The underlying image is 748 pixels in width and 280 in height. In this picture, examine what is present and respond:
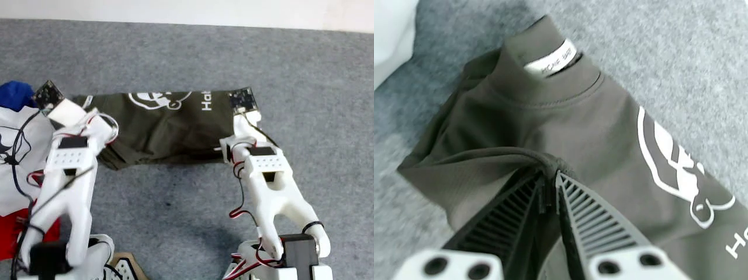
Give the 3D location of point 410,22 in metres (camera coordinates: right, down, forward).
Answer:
(-0.080, -0.063, 0.141)

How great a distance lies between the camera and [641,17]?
9.03 inches

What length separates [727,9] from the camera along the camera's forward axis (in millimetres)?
276

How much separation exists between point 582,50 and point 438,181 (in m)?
0.14

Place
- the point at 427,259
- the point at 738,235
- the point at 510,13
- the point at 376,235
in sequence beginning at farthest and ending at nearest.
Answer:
the point at 738,235
the point at 510,13
the point at 376,235
the point at 427,259

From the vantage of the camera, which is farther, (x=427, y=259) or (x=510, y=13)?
(x=510, y=13)

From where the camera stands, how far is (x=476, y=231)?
8.8 centimetres

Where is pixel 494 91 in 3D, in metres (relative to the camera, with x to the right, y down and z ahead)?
(-0.036, -0.026, 0.142)

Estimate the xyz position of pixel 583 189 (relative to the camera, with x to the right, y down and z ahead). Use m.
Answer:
(0.010, 0.021, 0.113)

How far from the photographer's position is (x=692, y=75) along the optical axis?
0.809 ft

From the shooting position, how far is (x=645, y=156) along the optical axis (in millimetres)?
197

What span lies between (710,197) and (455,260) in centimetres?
21.5

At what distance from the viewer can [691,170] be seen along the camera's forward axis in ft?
0.71

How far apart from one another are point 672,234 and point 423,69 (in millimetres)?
203

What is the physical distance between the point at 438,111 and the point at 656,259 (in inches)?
5.53

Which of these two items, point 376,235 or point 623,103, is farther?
point 623,103

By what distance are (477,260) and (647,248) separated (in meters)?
0.05

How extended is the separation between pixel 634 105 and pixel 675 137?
0.06 m

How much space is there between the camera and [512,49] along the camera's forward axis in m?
0.14

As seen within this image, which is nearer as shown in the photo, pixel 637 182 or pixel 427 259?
pixel 427 259

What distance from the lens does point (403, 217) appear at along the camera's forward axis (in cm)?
14.8

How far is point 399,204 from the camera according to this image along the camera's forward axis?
148mm

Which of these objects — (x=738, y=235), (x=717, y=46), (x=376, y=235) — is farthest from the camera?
(x=717, y=46)
